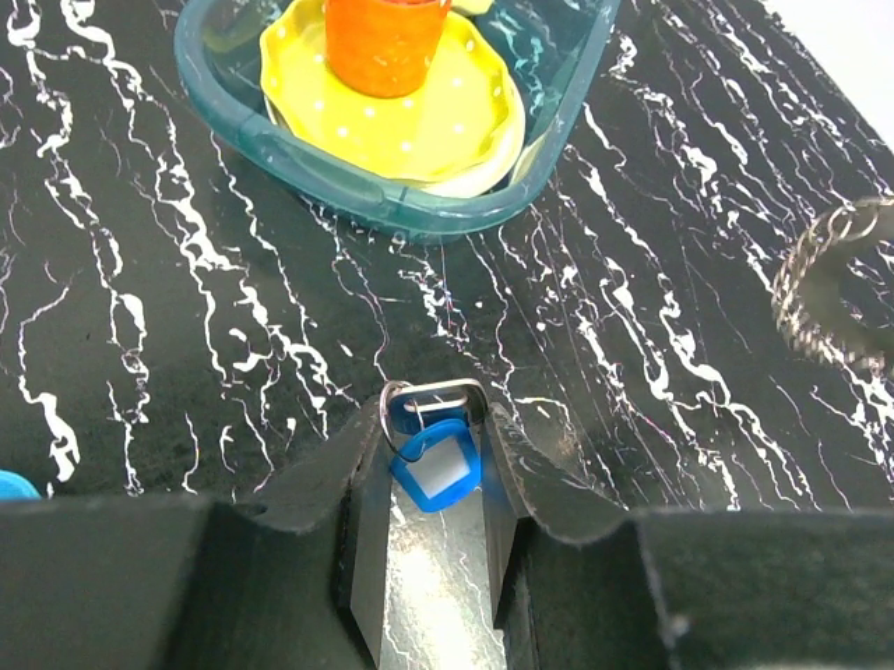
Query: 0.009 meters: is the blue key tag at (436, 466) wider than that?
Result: Yes
